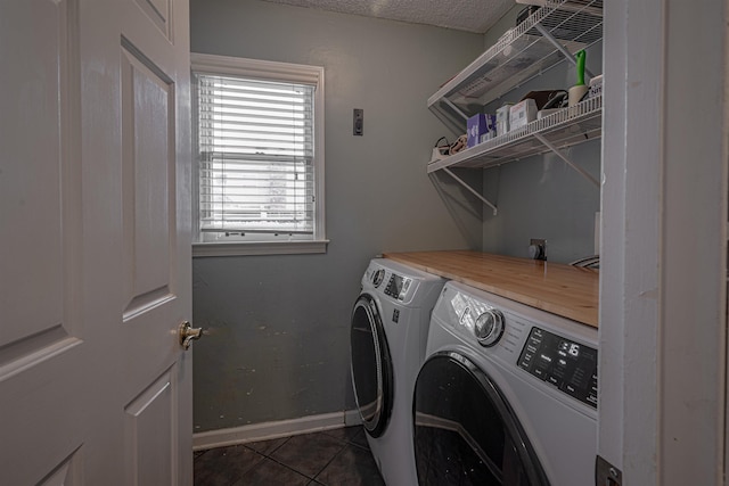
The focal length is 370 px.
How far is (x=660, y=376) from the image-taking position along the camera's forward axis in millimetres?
359

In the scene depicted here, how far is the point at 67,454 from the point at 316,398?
171 cm

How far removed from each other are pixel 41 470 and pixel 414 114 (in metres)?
2.20

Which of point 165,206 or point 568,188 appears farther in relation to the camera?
point 568,188

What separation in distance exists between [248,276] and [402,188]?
1.04 metres

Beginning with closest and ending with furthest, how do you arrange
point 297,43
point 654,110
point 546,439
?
point 654,110
point 546,439
point 297,43

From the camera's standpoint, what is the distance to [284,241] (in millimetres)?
2061

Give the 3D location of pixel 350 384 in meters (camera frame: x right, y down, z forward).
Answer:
(-0.09, 0.85, 2.19)

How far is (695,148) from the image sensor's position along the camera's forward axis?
338 millimetres

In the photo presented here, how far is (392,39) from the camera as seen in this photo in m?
2.19

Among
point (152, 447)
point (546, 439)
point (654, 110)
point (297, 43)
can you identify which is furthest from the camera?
point (297, 43)

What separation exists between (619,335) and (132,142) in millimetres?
884

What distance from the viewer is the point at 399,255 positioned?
2.04 m

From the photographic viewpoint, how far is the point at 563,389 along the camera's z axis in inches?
25.8

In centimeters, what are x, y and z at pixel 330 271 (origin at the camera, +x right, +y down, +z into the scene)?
(-20, 17, 215)

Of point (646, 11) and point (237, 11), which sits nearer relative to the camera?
point (646, 11)

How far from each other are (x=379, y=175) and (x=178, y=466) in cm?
169

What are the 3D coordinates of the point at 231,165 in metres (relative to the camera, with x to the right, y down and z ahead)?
(-0.73, -0.43, 2.02)

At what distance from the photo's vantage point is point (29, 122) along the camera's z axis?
1.59 feet

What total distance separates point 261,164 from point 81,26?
4.88ft

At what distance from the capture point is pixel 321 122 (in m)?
2.08

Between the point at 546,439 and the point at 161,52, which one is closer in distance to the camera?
the point at 546,439

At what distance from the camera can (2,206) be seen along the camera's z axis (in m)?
0.45
